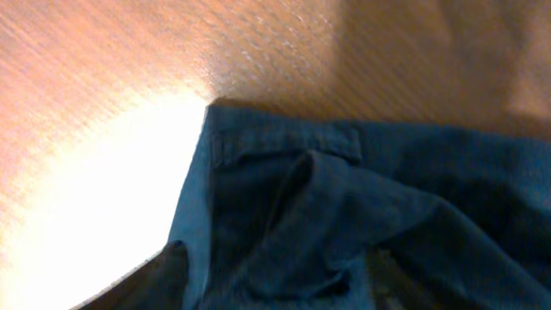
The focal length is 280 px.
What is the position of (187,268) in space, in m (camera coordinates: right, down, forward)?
(-0.031, 0.039, 0.096)

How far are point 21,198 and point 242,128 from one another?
0.10 metres

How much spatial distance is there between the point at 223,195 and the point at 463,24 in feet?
0.37

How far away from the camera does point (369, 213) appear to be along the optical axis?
0.11 meters

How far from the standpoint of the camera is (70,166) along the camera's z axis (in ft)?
0.37

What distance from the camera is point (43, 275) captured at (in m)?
0.12

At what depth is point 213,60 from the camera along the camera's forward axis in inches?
4.16

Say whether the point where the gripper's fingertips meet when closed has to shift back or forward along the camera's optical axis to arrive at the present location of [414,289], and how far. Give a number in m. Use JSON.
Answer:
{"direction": "back", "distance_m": 0.031}

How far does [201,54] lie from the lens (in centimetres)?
10.5

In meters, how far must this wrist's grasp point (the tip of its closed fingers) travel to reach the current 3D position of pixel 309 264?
0.02

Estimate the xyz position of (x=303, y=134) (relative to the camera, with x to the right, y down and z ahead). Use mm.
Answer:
(10, -8, 106)

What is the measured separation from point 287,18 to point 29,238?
0.14 metres

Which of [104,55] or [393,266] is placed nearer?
[393,266]

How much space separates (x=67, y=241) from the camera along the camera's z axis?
12.1 cm

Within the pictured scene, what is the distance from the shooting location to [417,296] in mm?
64

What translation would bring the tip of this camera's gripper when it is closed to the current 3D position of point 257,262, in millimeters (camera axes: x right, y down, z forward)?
(-6, 7, 11)

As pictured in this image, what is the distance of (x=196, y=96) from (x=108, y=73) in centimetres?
3.4

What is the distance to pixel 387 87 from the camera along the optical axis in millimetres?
110

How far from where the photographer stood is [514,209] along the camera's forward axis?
0.11 metres

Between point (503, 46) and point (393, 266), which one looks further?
point (503, 46)

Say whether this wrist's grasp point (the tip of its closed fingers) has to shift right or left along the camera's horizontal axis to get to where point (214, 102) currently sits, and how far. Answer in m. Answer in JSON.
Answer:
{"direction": "left", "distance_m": 0.023}

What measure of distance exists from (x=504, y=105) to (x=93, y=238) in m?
0.18

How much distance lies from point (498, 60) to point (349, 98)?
0.06m

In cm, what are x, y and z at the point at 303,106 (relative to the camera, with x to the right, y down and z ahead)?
(1.1, -2.0, 11.1)

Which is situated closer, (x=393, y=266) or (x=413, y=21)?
(x=393, y=266)
